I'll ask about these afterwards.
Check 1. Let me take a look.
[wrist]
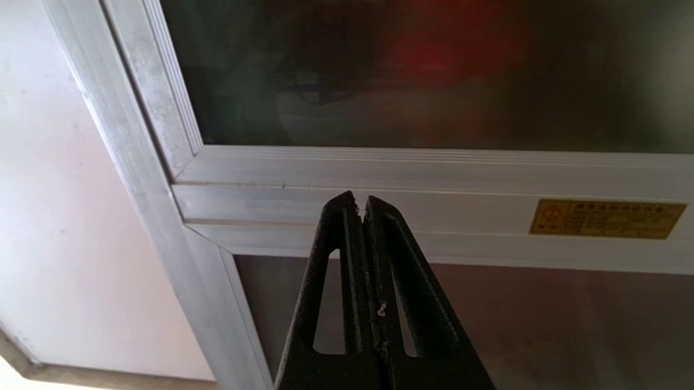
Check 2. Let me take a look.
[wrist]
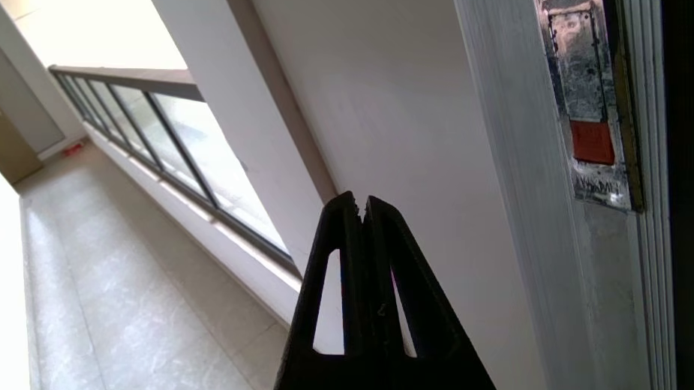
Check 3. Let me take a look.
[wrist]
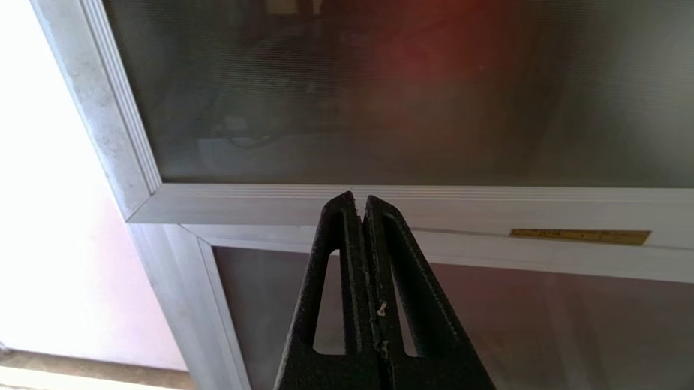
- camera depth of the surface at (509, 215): 328 millimetres
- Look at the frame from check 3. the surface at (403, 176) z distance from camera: 327 millimetres
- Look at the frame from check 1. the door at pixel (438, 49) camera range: 269 millimetres
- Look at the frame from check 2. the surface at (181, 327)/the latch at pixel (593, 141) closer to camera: the latch at pixel (593, 141)
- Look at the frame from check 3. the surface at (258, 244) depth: 371 millimetres
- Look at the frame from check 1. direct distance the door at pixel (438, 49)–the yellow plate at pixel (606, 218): 160 millimetres
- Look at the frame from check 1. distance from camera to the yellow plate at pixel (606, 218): 322 millimetres
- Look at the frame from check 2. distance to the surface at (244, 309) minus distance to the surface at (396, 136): 1744 millimetres
